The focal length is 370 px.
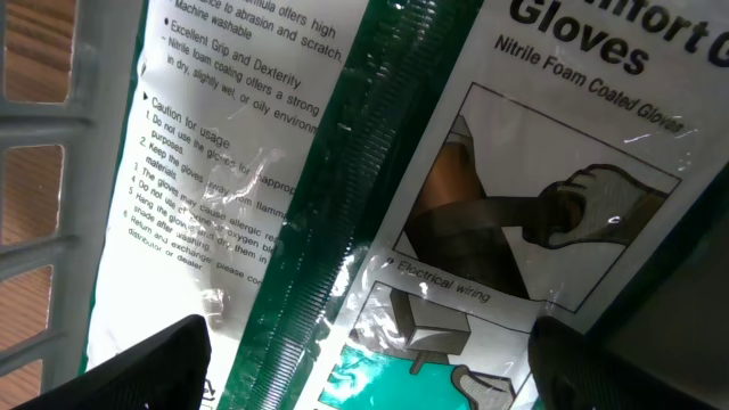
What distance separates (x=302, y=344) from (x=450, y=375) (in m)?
0.041

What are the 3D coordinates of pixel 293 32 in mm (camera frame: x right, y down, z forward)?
(-16, -38, 80)

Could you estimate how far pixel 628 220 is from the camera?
0.266 ft

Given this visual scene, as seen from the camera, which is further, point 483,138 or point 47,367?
point 47,367

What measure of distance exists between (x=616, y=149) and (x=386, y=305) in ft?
0.208

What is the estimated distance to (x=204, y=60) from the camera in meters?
0.085

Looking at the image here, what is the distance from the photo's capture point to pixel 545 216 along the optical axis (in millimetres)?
83

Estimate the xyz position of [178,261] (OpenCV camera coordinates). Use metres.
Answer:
(-0.052, 0.015, 0.101)

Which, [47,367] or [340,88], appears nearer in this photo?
[340,88]

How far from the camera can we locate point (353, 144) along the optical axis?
0.085 meters

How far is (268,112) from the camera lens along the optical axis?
0.086 meters

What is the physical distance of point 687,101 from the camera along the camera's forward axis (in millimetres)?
73

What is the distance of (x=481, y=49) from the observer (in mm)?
76

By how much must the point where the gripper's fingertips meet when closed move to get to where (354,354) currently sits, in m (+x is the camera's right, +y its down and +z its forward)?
(-0.002, 0.007, 0.007)

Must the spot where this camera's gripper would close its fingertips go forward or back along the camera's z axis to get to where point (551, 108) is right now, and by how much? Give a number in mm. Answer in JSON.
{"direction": "back", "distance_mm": 18}

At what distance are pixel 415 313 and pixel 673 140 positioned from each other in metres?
0.068

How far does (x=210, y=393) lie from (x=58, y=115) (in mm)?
87

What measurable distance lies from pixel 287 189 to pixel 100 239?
0.198 ft

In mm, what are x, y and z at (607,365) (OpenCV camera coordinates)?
(45, 30, 68)

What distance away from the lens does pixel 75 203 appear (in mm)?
99

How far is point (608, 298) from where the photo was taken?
0.087 metres

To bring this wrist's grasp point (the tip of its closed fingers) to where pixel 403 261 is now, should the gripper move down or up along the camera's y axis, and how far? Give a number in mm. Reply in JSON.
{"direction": "up", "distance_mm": 20}

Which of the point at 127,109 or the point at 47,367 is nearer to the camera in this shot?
the point at 127,109

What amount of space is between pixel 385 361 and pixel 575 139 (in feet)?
0.238

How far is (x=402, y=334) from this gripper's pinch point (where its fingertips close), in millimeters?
11
